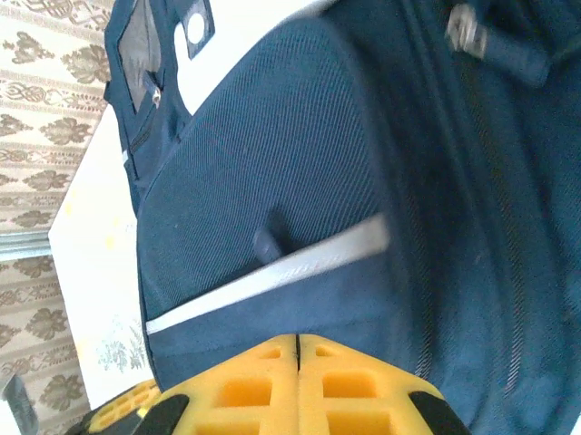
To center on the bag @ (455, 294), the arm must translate right.
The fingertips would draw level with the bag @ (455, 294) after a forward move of 27 millimeters.
